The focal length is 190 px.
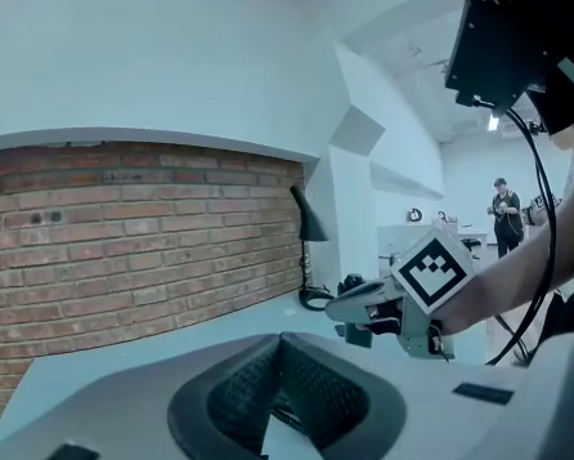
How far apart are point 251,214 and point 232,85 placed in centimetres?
53.4

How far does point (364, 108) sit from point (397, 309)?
3.322 ft

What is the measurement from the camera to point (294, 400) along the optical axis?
3.31 inches

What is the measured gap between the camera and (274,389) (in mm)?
91

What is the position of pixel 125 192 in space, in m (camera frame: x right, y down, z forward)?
(-0.532, -0.127, 0.526)

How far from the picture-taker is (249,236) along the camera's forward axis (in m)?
0.830

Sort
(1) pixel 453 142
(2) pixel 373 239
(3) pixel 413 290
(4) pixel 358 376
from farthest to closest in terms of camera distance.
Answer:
(1) pixel 453 142, (2) pixel 373 239, (3) pixel 413 290, (4) pixel 358 376

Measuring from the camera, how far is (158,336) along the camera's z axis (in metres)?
0.546

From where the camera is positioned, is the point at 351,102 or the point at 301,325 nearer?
the point at 301,325

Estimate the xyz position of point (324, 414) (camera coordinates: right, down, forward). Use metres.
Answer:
(0.017, 0.081, 0.065)

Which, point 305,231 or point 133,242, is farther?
point 305,231

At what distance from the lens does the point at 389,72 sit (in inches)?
86.69

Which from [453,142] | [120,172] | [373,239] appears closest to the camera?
[120,172]

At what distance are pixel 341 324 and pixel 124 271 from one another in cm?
75.0

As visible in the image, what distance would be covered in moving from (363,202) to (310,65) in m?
0.839

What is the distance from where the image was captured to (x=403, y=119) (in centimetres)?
208.9

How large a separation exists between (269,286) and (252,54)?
3.539 ft

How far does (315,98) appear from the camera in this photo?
2.983 feet

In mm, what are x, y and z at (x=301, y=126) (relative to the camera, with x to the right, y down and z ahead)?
(73, -496, 876)

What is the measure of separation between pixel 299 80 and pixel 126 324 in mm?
1314

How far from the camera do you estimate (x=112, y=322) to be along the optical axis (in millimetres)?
469

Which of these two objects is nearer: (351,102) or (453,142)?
(351,102)

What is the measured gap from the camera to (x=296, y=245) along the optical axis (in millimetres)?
1010
